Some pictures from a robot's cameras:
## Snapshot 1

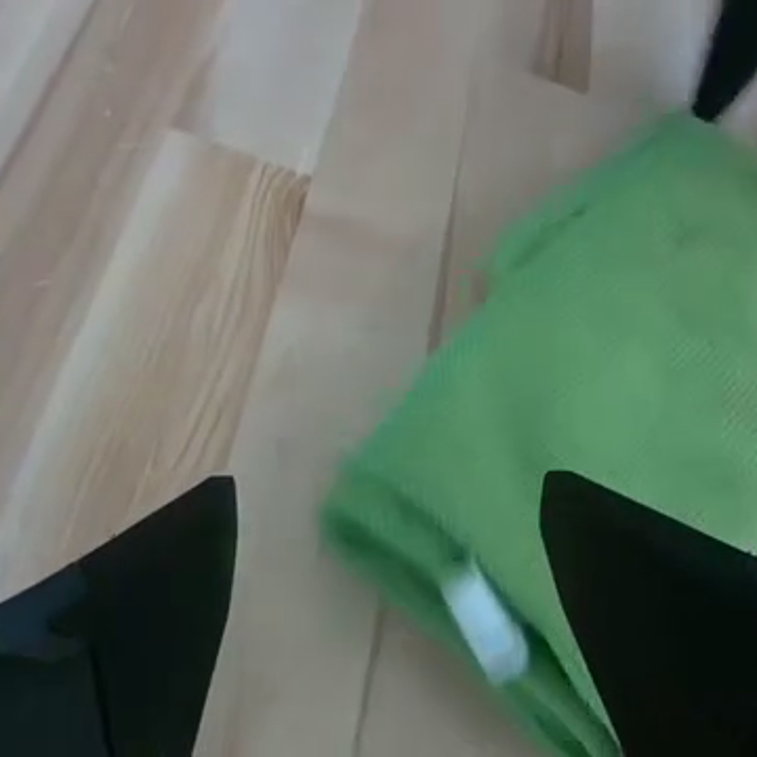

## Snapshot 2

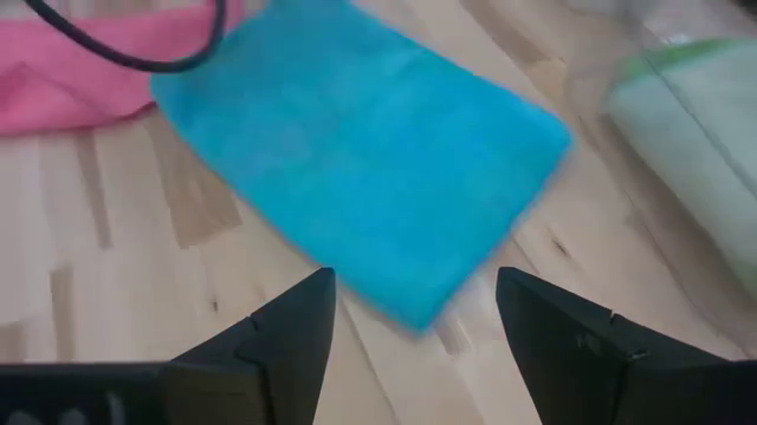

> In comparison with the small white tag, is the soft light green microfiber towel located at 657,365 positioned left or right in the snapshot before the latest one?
Right.
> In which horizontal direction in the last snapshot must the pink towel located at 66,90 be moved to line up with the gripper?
Right.
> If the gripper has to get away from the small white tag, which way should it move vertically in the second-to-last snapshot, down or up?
Up.
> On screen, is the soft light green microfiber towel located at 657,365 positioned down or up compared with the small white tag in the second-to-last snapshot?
Up.
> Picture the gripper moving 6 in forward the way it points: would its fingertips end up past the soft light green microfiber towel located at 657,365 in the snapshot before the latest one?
Yes.
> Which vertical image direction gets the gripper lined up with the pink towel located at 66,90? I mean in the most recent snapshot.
Up.
